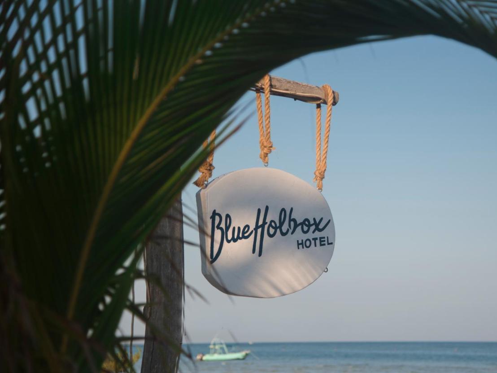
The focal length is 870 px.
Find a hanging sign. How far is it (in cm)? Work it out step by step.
Pixel: (263, 233)
Opposite edges: (198, 219), (333, 247)
Size in pixels = √((333 - 198)² + (247 - 219)²) = 138 px
Real size ≈ 76.7 cm
Depth = focal length · real size / size in pixels = 870 · 76.7 / 138 = 483.5 cm
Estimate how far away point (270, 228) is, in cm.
482.1
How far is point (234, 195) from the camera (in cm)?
478.7
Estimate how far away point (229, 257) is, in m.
4.724
